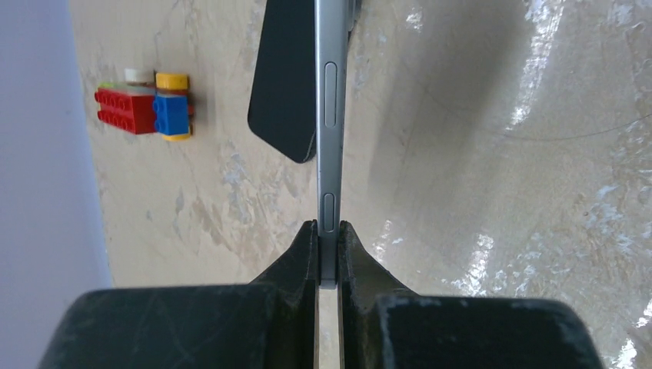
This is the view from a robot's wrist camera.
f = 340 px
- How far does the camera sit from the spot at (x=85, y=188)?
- Close to 56.6 cm.
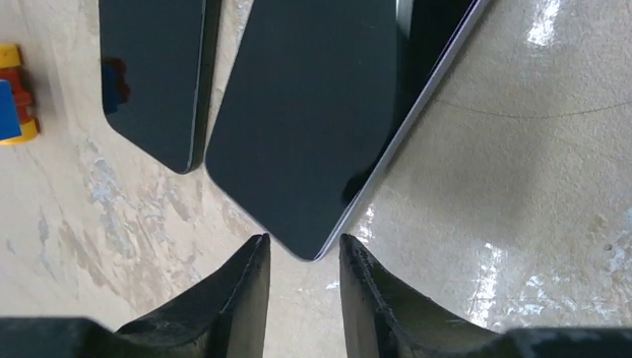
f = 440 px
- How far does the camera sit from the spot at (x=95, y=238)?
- Close to 30.3 cm.
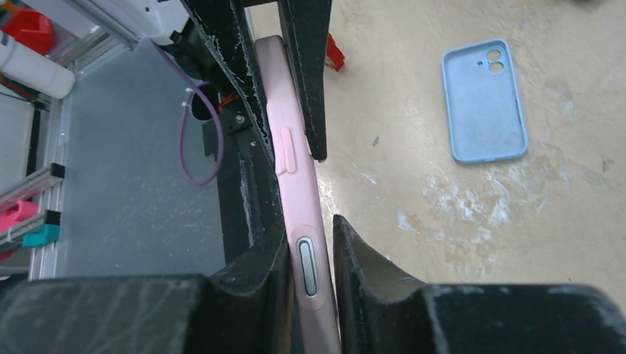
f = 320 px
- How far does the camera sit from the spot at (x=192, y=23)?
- Close to 40.8 cm.
